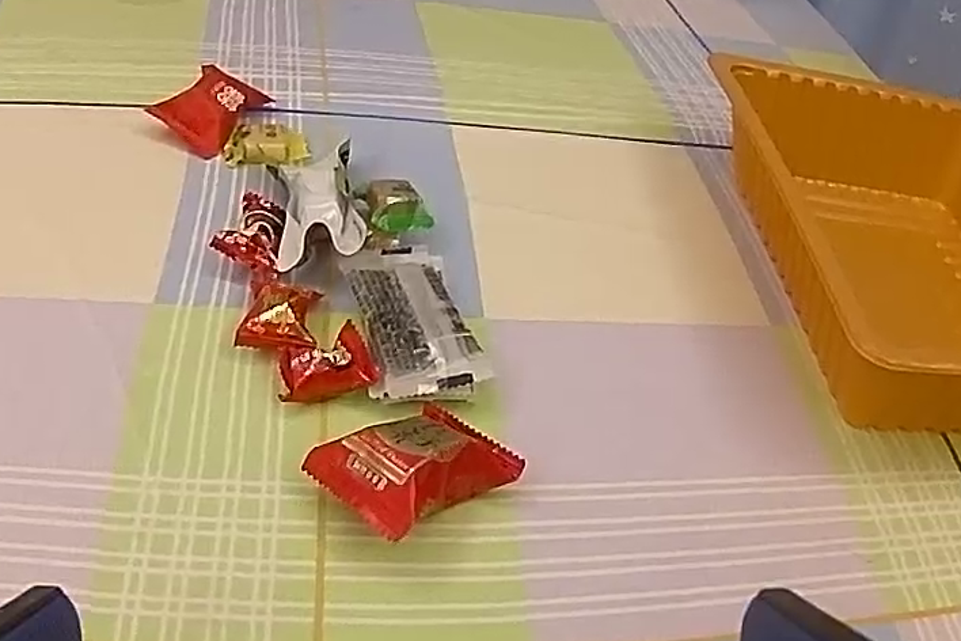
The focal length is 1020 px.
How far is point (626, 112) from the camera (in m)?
0.628
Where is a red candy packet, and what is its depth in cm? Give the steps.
Position in the image: (405, 467)
Opposite edges: (391, 421), (436, 510)
Apparent size = sqrt((436 - 391)^2 + (510 - 421)^2) = 100 px
True size ≈ 3.5 cm
Distance from the camera = focal length * true size / apparent size = 1020 * 3.5 / 100 = 35.7 cm
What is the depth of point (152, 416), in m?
0.387
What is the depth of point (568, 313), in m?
0.470
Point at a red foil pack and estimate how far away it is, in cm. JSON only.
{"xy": [201, 113], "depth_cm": 52.9}
